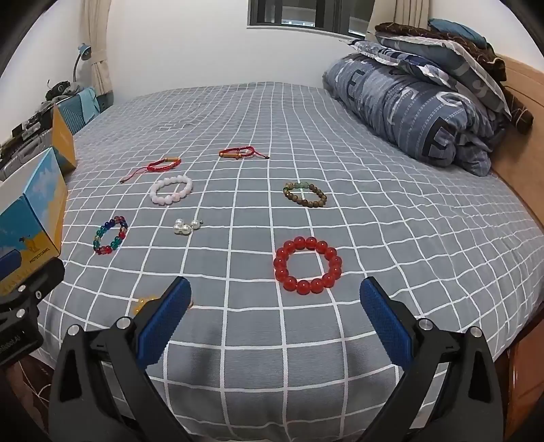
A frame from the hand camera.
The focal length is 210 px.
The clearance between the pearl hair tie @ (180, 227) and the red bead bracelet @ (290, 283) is 4 in.
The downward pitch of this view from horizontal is 41 degrees.
